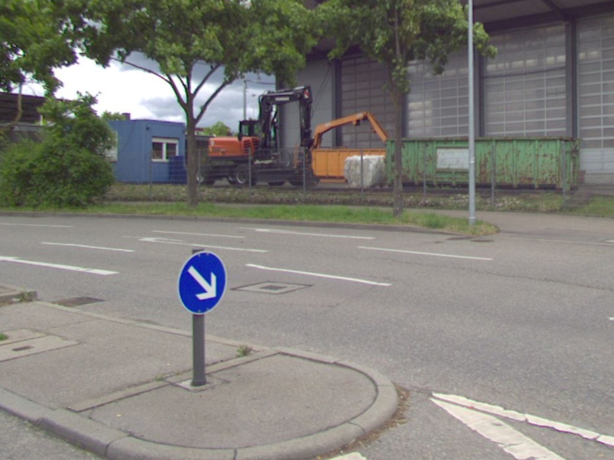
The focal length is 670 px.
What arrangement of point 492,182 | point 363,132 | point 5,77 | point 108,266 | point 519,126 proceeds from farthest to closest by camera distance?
point 363,132 > point 519,126 > point 5,77 > point 492,182 > point 108,266

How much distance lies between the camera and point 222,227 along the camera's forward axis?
64.3 feet

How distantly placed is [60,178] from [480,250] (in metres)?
18.1

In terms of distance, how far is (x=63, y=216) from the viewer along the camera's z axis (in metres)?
24.1

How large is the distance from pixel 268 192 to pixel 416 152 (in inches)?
270

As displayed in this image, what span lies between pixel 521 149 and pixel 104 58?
14.2 metres

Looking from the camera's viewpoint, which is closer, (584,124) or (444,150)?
(444,150)

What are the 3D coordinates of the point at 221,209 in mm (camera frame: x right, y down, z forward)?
(-2915, -717, 23799)

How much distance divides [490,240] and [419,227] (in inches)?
91.3

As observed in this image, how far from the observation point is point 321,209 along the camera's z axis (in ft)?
68.0

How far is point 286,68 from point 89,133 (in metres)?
9.50

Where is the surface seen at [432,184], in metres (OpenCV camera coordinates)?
(4.47, -1.55, 23.61)

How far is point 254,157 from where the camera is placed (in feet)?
98.5

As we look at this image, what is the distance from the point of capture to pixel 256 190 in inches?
1107

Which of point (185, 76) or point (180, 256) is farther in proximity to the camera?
point (185, 76)

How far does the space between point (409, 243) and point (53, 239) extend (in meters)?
8.11

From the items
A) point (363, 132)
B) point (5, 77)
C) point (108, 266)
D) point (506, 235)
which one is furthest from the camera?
point (363, 132)

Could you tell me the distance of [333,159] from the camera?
36.6 m

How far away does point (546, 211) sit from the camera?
19439mm

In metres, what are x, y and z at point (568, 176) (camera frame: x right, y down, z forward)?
(8.59, -1.67, 21.25)

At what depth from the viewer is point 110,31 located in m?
21.6

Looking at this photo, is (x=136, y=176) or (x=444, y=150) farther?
(x=136, y=176)

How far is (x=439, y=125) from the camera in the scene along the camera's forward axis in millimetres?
35447
